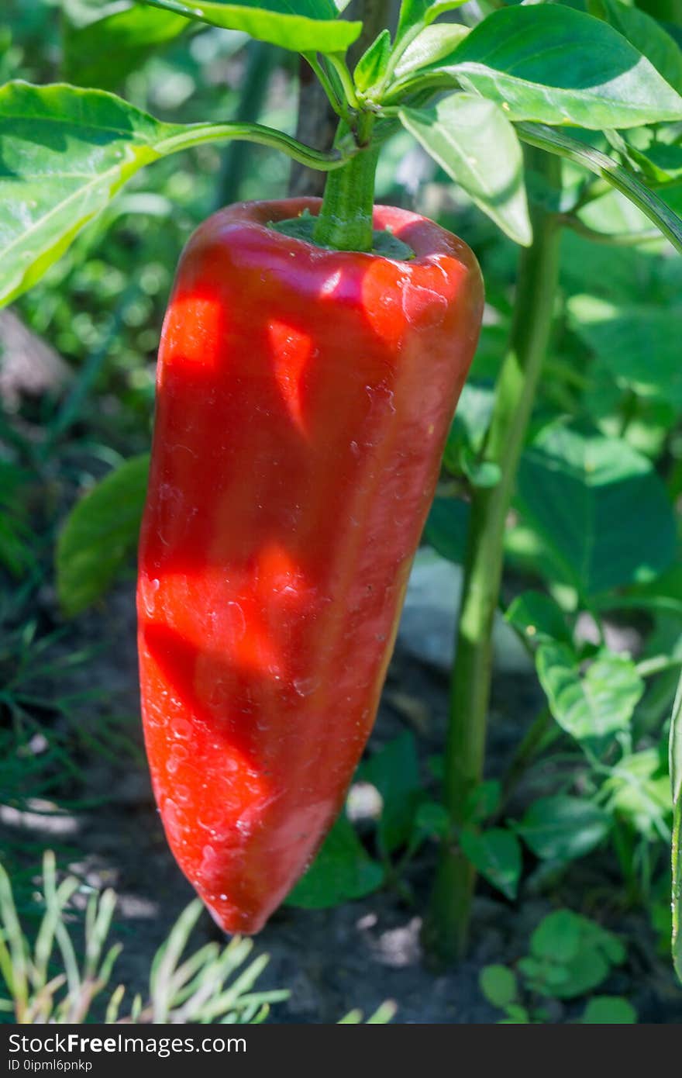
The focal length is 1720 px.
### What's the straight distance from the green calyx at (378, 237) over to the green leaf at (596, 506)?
13.3 centimeters

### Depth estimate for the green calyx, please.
32.2 centimeters

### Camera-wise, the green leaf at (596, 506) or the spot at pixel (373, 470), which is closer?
The spot at pixel (373, 470)

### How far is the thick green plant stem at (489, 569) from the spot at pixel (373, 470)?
7.6 centimeters

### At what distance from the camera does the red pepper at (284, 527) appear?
31.4 centimeters

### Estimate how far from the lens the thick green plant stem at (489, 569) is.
38.0 centimeters

